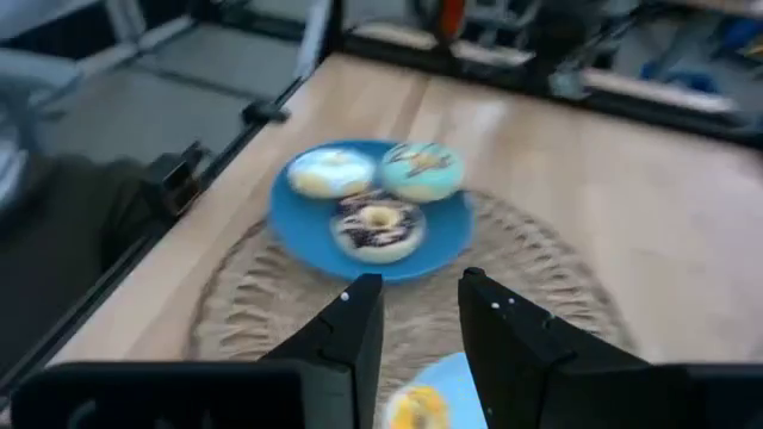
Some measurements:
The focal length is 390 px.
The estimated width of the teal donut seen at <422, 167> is 8.0 cm.
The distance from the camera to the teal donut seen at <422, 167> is 37.0 cm.
